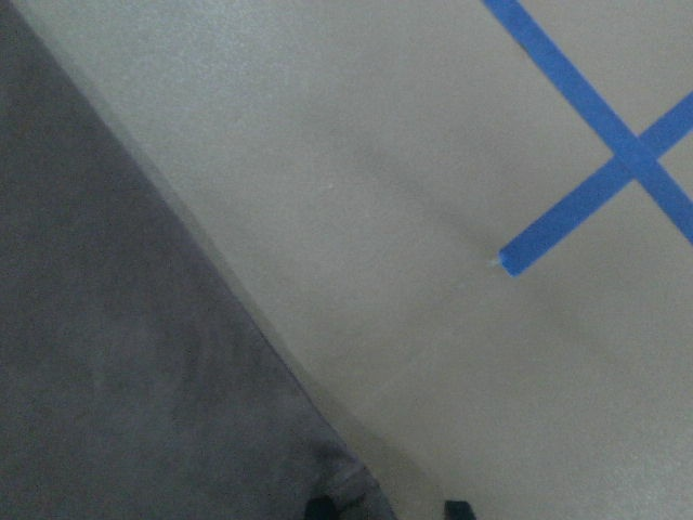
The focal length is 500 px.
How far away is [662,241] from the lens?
0.168 meters

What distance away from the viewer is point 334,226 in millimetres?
166

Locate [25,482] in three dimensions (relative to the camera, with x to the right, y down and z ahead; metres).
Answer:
(-0.098, 0.068, 0.152)

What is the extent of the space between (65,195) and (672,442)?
212 millimetres

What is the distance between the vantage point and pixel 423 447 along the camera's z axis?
0.516 ft

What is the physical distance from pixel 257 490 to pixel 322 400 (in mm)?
33

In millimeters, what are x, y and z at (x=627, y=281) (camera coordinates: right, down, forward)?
(93, 8, 166)

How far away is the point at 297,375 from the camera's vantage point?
159 millimetres

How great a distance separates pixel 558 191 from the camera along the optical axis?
0.169 meters

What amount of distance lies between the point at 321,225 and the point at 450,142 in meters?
0.053

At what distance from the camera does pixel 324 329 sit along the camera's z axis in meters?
0.161

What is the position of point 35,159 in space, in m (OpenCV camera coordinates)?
(-0.104, -0.033, 0.165)

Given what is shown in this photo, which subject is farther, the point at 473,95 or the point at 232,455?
the point at 473,95

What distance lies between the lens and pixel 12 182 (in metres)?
0.164

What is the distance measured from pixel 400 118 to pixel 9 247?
0.443 ft

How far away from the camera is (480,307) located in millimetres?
163

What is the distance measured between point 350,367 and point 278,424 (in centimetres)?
2.8

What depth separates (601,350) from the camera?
0.533 ft
